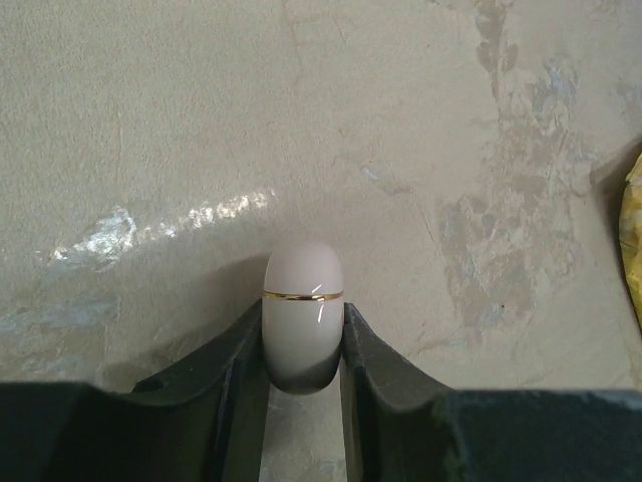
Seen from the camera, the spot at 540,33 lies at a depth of 28.2 cm.
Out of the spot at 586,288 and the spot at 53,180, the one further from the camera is the spot at 586,288.
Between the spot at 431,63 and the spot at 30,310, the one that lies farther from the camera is the spot at 431,63.
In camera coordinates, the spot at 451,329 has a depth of 20.6 cm.
